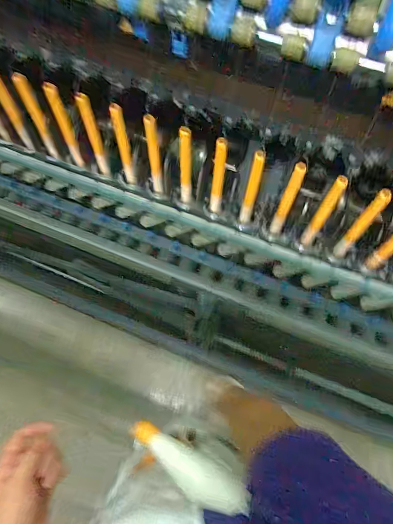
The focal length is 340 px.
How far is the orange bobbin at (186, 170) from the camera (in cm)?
67.5
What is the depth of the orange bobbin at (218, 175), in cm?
66.6
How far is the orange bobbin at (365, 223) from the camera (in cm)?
62.2
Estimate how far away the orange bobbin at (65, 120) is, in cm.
71.0
